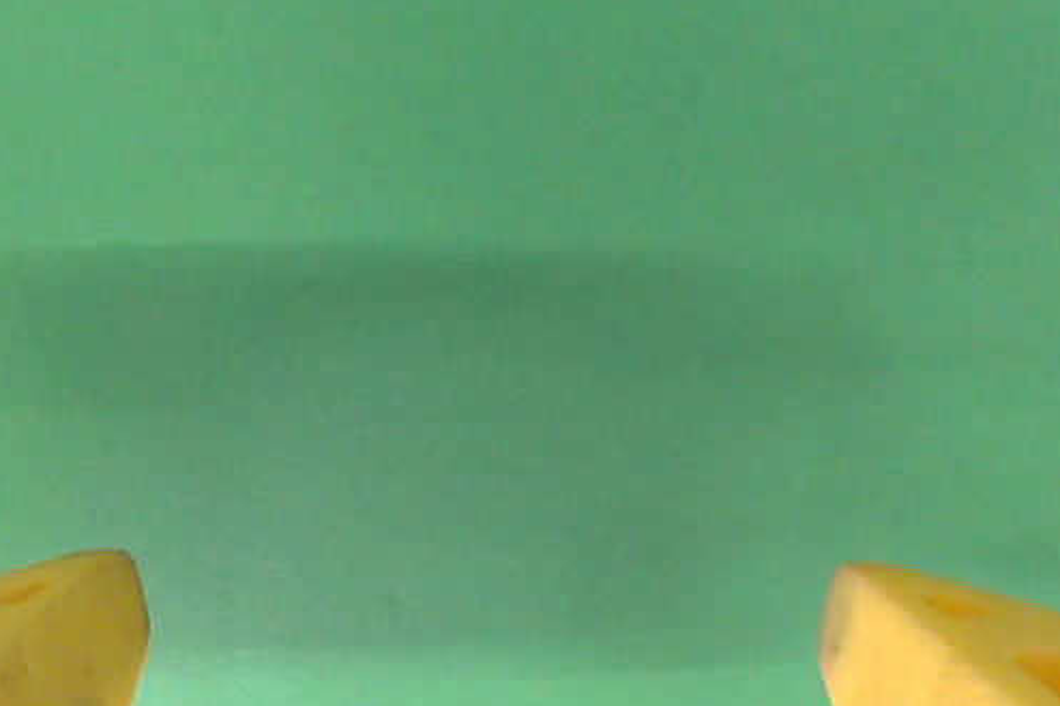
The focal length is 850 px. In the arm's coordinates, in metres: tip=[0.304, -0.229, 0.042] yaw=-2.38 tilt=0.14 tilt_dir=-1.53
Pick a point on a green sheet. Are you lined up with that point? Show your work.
Green sheet: pixel (513, 219)
Where the gripper would land: (465, 462)
Error right in the image ≈ 0.007 m
Error up in the image ≈ 0.036 m
Image right, in the arm's axes = (cos(yaw), sin(yaw)) = (cos(-2.38), sin(-2.38)) = (-0.724, -0.690)
Image up, in the arm's axes = (-sin(yaw), cos(yaw)) = (0.690, -0.724)
Move = error right * image right + error up * image up = 0.007 * (-0.724, -0.690) + 0.036 * (0.690, -0.724) = (0.020, -0.031) m
Target = tip + move = (0.304, -0.229) + (0.020, -0.031) = (0.324, -0.260) m
Length of the move = sqrt(0.020^2 + (-0.031)^2) = 0.037 m
Lined up (within 0.02 m)? 0.037 >= 0.02, so no
